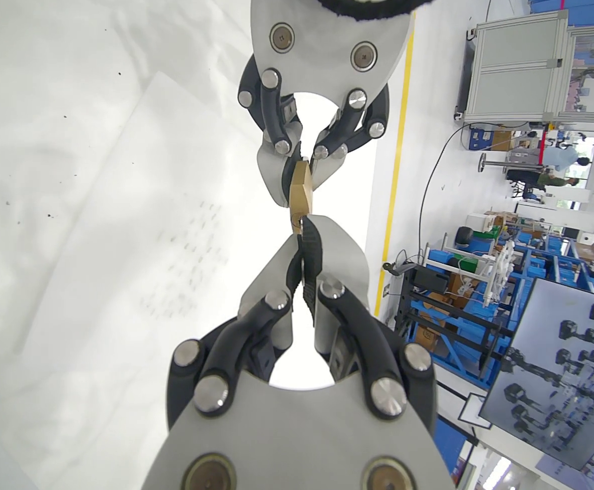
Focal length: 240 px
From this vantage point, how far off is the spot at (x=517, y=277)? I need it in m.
3.369
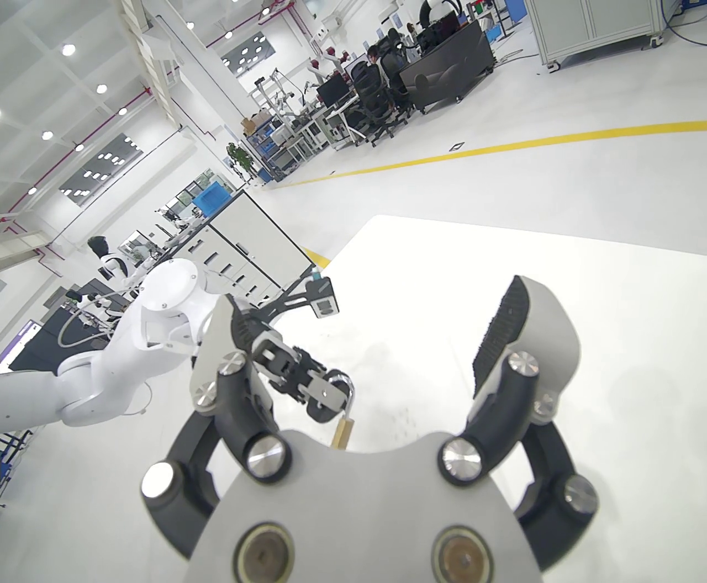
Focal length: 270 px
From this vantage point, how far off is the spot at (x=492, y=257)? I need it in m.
0.427
